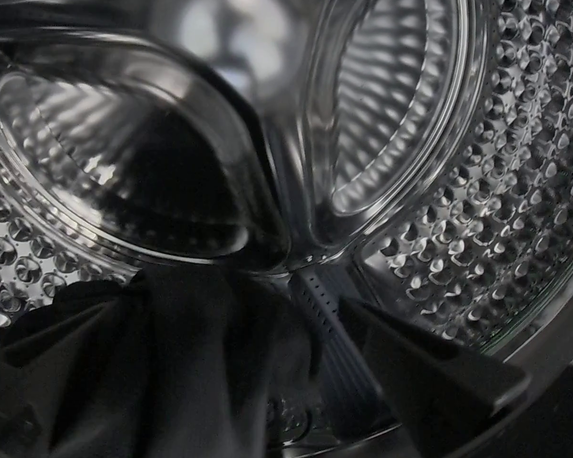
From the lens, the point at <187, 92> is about 135 mm away.
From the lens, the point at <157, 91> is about 131 mm away.
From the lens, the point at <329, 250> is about 295 mm away.
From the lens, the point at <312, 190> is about 227 mm away.
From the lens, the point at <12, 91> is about 96 mm away.
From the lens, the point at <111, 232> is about 212 mm away.
